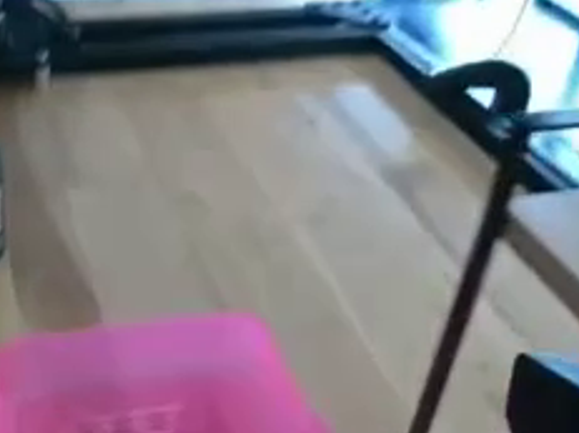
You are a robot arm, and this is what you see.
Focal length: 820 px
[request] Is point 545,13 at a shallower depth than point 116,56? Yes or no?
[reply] No
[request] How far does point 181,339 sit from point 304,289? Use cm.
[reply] ~10.8 centimetres
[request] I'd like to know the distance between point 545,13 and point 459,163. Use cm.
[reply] ~326.9 centimetres
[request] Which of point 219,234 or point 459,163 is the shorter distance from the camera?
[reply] Point 219,234
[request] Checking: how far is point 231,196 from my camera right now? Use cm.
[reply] ~55.1 centimetres
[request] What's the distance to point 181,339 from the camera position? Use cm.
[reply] ~39.3 centimetres
